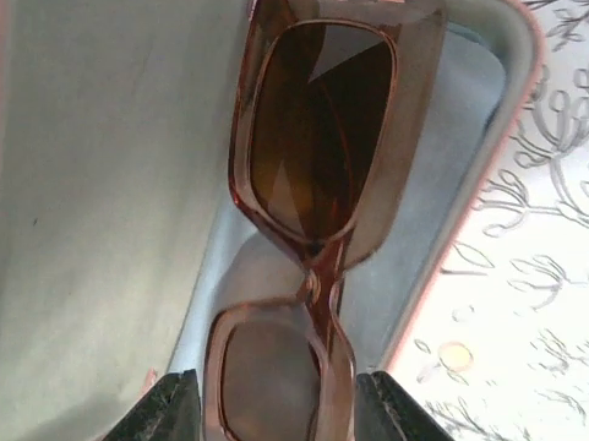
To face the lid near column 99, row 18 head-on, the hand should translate 36 mm to the left and 61 mm up.
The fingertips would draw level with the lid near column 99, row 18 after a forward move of 42 mm.
